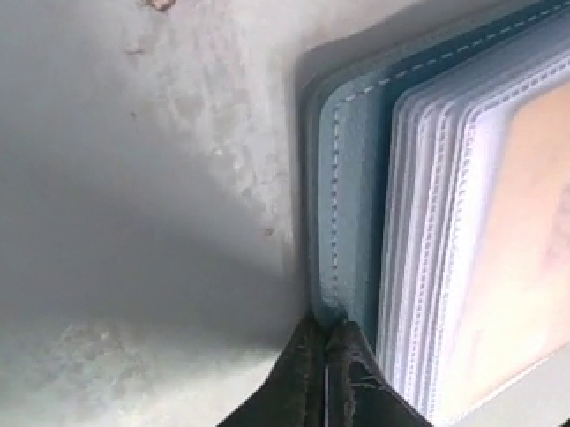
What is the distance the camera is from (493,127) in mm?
113

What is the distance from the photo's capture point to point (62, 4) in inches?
3.27

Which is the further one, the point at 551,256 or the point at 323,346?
the point at 551,256

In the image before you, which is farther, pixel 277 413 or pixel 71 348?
pixel 71 348

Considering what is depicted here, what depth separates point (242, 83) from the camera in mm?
103

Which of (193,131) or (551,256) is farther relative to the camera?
(551,256)

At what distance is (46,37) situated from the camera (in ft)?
0.277

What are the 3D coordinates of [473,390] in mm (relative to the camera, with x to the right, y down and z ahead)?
(43, 40, 168)

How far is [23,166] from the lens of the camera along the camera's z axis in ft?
0.304

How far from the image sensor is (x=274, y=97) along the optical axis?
10.7cm

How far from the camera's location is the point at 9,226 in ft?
0.318

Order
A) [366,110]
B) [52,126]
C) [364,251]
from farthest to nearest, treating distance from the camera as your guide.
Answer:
[364,251]
[366,110]
[52,126]

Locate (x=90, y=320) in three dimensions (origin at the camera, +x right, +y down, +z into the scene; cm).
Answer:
(-2.9, 1.6, 11.5)

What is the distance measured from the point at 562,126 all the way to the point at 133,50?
0.073 metres

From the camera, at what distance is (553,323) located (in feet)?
0.570

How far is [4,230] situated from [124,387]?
43 mm

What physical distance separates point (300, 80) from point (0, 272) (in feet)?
0.157

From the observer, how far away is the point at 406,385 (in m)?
0.154

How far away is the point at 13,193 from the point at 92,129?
1.2cm

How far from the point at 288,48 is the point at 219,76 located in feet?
0.034

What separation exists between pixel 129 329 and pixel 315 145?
41 millimetres

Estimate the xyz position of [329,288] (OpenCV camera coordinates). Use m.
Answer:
(0.008, 0.014, 0.136)

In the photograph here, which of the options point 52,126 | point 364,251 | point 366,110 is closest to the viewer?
point 52,126
